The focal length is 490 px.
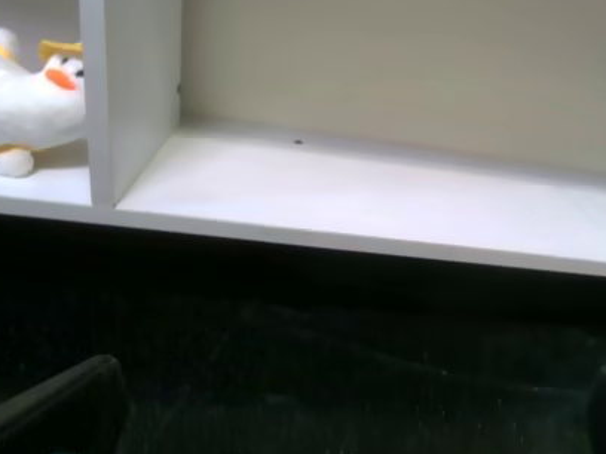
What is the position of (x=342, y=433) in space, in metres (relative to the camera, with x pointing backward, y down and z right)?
(-0.288, 0.122, 0.024)

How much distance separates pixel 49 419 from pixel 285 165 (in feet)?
1.102

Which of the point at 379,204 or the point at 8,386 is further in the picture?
the point at 379,204

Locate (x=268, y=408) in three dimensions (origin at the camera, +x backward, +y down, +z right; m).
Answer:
(-0.300, 0.110, -0.020)

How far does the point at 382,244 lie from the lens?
31.3 cm

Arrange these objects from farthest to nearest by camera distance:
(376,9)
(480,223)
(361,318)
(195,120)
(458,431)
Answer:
(195,120), (376,9), (361,318), (480,223), (458,431)

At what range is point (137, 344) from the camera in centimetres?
33.6

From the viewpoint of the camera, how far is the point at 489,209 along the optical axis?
14.74 inches

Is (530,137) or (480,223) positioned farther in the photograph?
(530,137)

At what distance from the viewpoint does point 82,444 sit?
0.088 m

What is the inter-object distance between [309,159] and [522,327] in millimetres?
230

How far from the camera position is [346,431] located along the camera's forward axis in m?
0.290

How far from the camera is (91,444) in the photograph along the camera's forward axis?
9.1 cm

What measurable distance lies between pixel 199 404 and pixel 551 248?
254 mm

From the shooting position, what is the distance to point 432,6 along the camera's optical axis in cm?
43.6

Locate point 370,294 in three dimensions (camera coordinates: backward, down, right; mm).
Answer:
(-407, 57, 58)

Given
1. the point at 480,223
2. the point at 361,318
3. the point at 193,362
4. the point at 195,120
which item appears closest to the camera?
the point at 193,362

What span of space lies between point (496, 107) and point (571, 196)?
0.119 metres

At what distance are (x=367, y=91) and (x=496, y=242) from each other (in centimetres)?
22.4

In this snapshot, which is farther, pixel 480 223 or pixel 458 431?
pixel 480 223

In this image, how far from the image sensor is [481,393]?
32.3cm

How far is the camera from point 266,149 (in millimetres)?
435

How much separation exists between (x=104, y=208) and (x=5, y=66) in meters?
0.112
